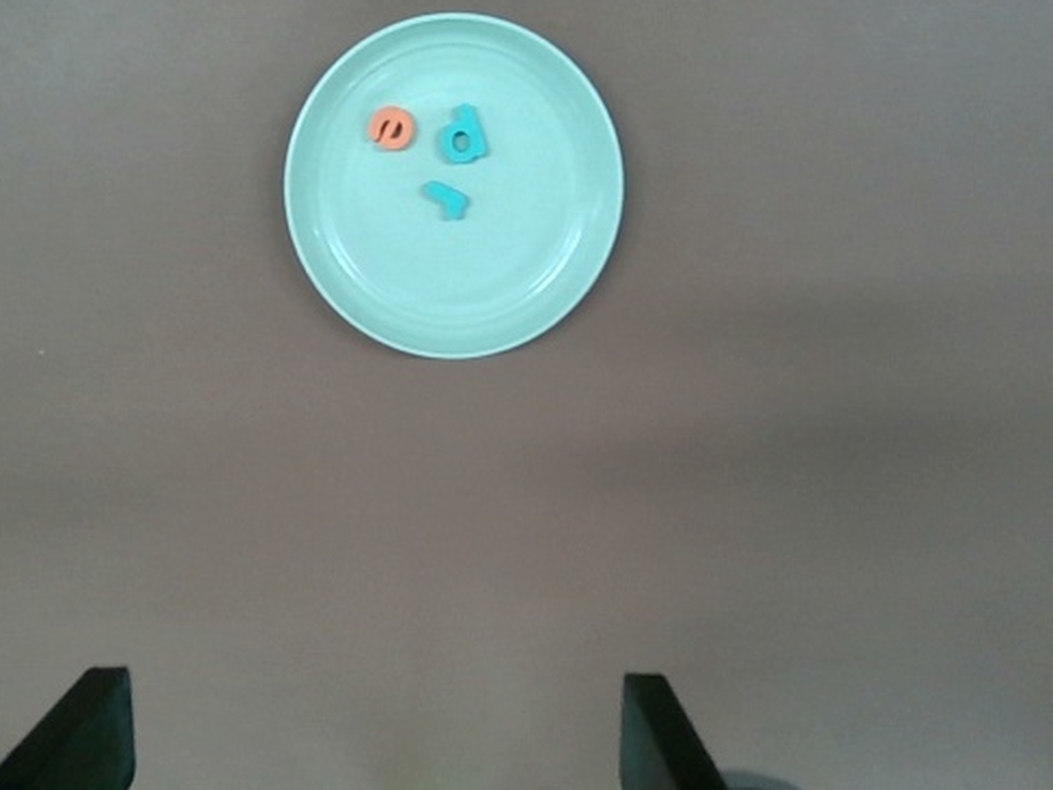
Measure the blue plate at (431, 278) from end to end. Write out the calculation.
Real size ≈ 19.8 cm
Edges: (377, 338), (530, 32)
Size in the image = √((530 - 377)² + (338 - 32)²) = 342 px
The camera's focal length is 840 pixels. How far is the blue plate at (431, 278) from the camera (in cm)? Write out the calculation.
Depth = focal length × real size / size in the image = 840 × 19.8 / 342 = 48.6 cm
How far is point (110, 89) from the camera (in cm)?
49.9
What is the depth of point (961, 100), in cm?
49.0
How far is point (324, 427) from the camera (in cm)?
55.9
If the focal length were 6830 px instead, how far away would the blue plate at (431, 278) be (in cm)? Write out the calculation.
Depth = focal length × real size / size in the image = 6830 × 19.8 / 342 = 395.4 cm
